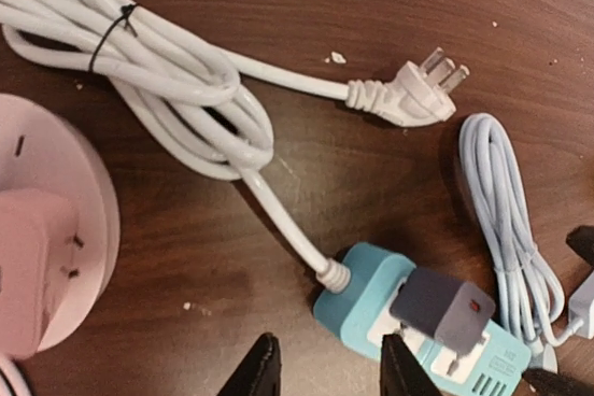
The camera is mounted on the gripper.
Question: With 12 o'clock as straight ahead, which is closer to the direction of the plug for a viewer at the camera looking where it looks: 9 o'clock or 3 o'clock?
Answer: 3 o'clock

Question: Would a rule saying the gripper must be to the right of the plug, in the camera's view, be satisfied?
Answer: no

